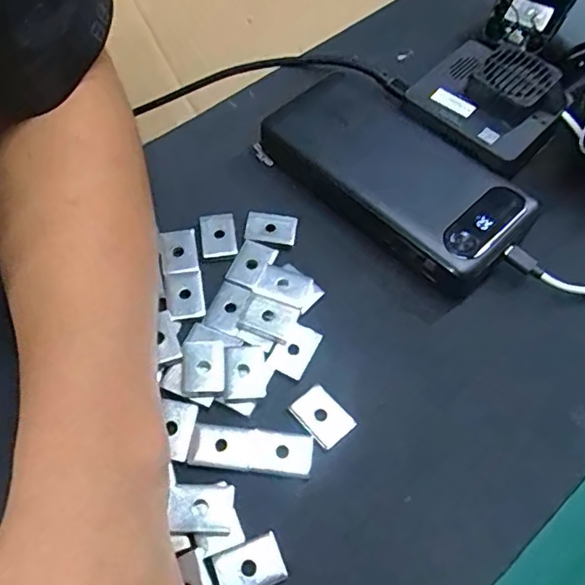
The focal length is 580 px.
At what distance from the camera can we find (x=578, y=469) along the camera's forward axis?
27.2 cm

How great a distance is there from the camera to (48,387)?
215mm

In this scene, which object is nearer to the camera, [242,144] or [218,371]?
[218,371]

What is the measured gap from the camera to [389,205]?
0.316 meters

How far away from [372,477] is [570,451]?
96 millimetres

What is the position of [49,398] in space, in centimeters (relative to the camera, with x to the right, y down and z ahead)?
(-9.2, 4.0, 21.4)

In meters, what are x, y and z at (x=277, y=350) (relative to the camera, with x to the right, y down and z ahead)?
(-0.008, 0.029, 0.288)

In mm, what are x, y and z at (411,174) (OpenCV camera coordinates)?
(66, -66, 325)

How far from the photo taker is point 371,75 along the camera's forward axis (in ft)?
1.266

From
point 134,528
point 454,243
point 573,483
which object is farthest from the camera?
point 454,243

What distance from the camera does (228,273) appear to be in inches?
12.31

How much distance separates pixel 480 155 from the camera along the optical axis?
333 mm

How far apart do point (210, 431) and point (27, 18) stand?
0.192m

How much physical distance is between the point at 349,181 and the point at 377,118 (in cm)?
5.2

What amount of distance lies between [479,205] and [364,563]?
19.0cm

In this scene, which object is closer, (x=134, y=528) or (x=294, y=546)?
(x=134, y=528)

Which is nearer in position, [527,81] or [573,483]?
[573,483]

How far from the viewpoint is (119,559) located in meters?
0.194

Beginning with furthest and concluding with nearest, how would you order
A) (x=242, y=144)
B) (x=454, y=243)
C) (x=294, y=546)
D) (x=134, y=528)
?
(x=242, y=144) → (x=454, y=243) → (x=294, y=546) → (x=134, y=528)

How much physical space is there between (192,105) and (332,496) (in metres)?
0.404

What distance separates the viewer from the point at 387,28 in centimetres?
51.4

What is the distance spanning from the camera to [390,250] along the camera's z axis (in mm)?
320

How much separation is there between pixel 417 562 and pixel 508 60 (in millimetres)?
277
